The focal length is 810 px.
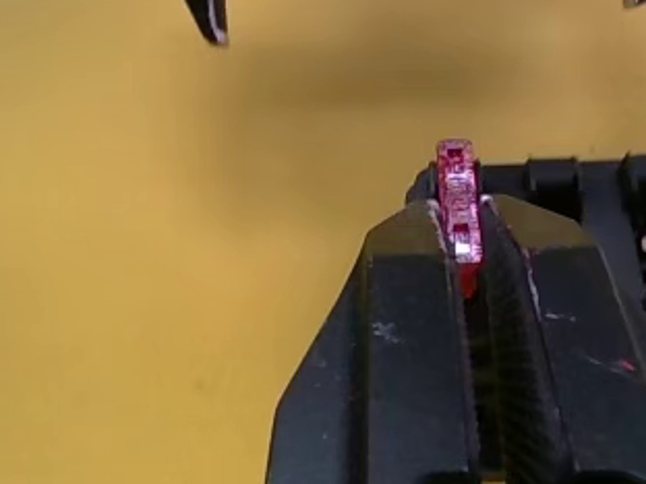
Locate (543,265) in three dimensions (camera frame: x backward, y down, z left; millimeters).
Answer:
(-74, 2, -21)

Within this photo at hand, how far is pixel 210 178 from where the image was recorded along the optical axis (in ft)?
0.531

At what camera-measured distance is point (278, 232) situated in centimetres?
15.4

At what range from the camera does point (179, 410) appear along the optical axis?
140 millimetres

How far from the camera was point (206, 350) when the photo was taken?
0.474 feet

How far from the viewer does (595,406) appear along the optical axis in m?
0.062

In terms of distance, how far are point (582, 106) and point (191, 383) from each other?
93mm

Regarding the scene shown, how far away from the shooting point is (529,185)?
128 mm

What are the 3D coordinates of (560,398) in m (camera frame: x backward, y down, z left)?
(-0.063, 0.012, -0.018)

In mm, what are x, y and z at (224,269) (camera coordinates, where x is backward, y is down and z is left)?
(-152, 5, 18)

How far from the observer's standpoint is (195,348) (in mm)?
145

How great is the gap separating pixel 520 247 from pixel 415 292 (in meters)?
0.013

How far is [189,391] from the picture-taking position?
5.56 inches

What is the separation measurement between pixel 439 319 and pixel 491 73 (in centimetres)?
10.8

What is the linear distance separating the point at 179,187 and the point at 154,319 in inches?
1.10

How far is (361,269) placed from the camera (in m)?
0.080
